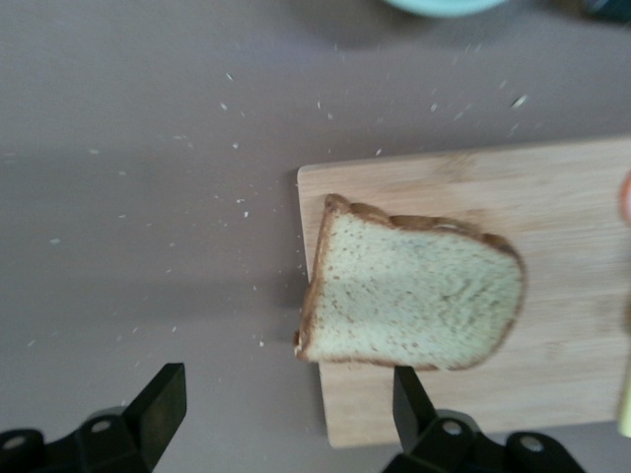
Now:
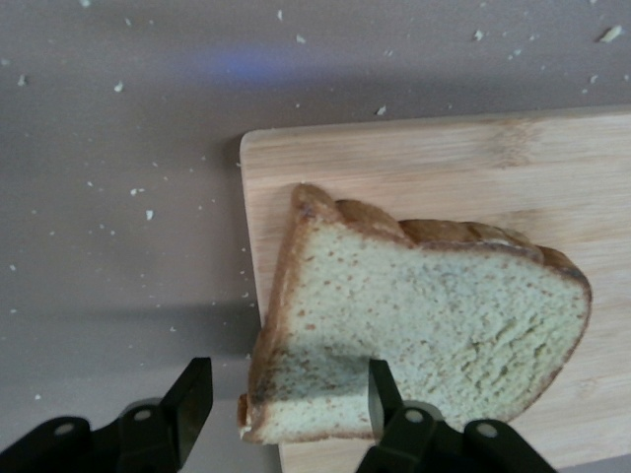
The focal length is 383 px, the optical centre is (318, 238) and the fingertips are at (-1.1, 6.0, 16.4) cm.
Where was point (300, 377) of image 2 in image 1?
[331, 312]
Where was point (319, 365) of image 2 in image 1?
[343, 304]
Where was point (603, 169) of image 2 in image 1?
[525, 183]
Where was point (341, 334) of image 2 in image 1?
[355, 284]
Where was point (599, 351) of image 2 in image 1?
[558, 318]
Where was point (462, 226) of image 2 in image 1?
[431, 218]
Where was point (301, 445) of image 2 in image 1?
[334, 371]
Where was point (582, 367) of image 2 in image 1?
[545, 331]
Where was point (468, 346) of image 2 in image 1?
[440, 298]
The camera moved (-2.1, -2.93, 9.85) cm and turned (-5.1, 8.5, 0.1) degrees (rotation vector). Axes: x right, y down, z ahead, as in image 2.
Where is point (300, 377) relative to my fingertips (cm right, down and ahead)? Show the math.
In image 1: (331, 312)
Lens distortion: small
Without the rotation = (331, 312) rotated by (5.1, -8.5, -0.1) degrees = (274, 277)
Shift in y = 277 - 377 = -100 px
Pixels from centre = 277 - 238 = 39 px
Depth = (focal length · move down - pixels from centre · move ahead) / shift = (383 · (-2.93) - 39 · 9.85) / (-100) = (-1122.19 - 384.15) / (-100) = -1506.34 / (-100) = 15.1 cm
Right of the camera = (x - centre x) · depth / focal length = (300 - 318) · 15.1 / 383 = -0.7 cm
Down from the camera = (y - centre y) · depth / focal length = (377 - 238) · 15.1 / 383 = 5.5 cm
From the fingertips = (right, down, depth) - fingertips = (-0.7, 5.5, 15.1) - (-1.1, 6.0, 16.4) = (0.4, -0.5, -1.3) cm
Would closing now pinch that exact spot? yes
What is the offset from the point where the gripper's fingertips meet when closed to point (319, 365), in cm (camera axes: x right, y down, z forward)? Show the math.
In image 1: (343, 304)
Lens distortion: small
Without the rotation = (343, 304) rotated by (5.1, -8.5, -0.1) degrees = (286, 269)
Shift in y = 269 - 365 = -96 px
Pixels from centre = 269 - 238 = 31 px
Depth = (focal length · move down - pixels from centre · move ahead) / shift = (383 · (-2.93) - 31 · 9.85) / (-96) = (-1122.19 - 305.35) / (-96) = -1427.54 / (-96) = 14.9 cm
Right of the camera = (x - centre x) · depth / focal length = (319 - 318) · 14.9 / 383 = 0.0 cm
Down from the camera = (y - centre y) · depth / focal length = (365 - 238) · 14.9 / 383 = 4.9 cm
From the fingertips = (right, down, depth) - fingertips = (0.0, 4.9, 14.9) - (-1.1, 6.0, 16.4) = (1.1, -1.1, -1.5) cm
Would closing now pinch that exact spot? maybe
